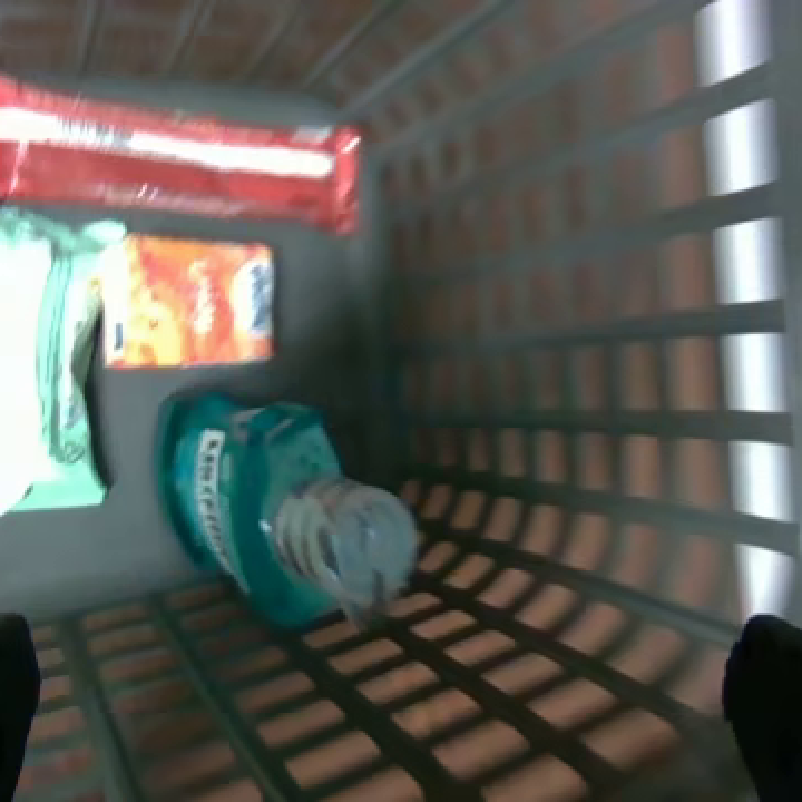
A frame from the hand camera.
Bucketing x into two bins where bin 0 is the left half, which does the teal pouch at [263, 502] fall in, column 0 or column 1? -> column 0
If you pull the red packet at [161, 152] toward the centre of the photo, on which side of it are you, left or right? -> right
